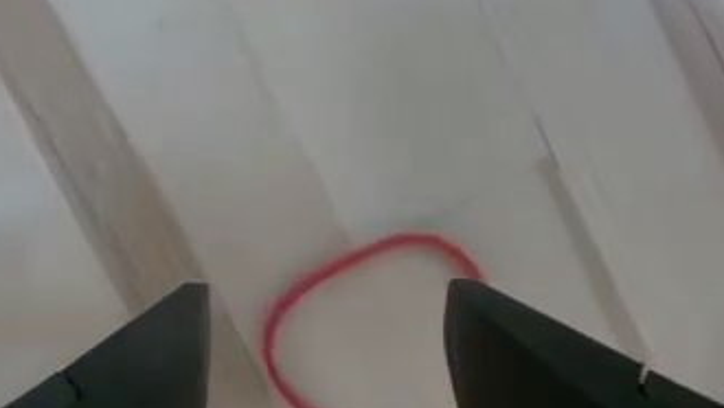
Question: checking depth order, the spot at [268, 387] or the spot at [189, 382] nearer the camera? Answer in a sentence.
Answer: Checking the spot at [268, 387] against the spot at [189, 382], the one with less depth is the spot at [189, 382].

Question: The spot at [510, 365] vs the spot at [31, 121], which is nearer the lens? Answer in a sentence.
Answer: Of the spot at [31, 121] and the spot at [510, 365], the one nearer the lens is the spot at [510, 365].

Question: What's the distance to the spot at [694, 66] from the camera position (inches)? Answer in a sentence.
Answer: The z-distance from the camera to the spot at [694, 66] is 6.0 inches.

Question: I'm wondering how far the spot at [626, 119] is from the spot at [510, 365]. Give it in inches. Answer in a sentence.
Answer: Going straight from the spot at [510, 365] to the spot at [626, 119] covers 3.2 inches.

